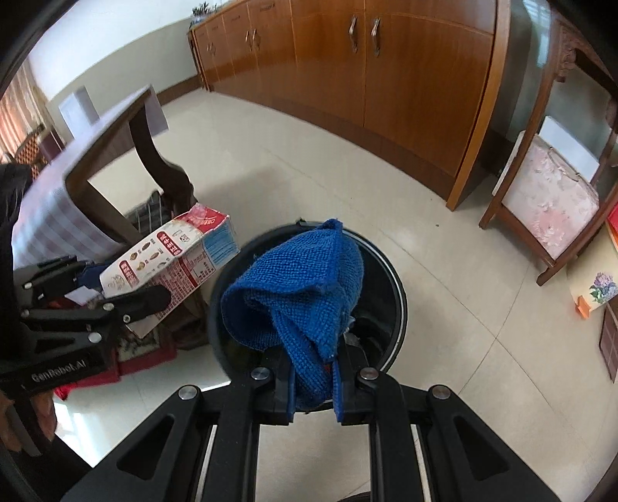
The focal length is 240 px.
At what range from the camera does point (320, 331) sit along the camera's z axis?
3.26 inches

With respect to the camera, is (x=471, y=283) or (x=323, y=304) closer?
(x=323, y=304)

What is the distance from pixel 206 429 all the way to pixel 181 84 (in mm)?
3006

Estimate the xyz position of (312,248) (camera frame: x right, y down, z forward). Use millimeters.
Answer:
(0, -7, 97)

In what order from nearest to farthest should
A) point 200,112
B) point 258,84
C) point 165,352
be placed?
point 165,352 → point 258,84 → point 200,112

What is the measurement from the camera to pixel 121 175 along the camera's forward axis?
96.9 centimetres

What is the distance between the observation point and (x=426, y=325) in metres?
0.469

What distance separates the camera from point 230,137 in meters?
0.991

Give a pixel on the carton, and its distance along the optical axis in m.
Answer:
[170, 259], 0.136 m

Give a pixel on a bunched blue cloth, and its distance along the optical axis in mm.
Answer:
[297,290], 84 mm

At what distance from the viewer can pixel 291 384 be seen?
0.238 ft

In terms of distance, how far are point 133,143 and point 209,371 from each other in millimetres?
622

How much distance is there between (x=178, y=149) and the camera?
101.7cm

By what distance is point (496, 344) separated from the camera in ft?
1.377

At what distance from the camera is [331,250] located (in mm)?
94

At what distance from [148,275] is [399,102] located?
2.435 ft

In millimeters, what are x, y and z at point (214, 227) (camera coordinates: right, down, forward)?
(-68, -27, 155)

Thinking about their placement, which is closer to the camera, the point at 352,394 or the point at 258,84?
the point at 352,394

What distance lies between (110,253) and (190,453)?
0.272 metres
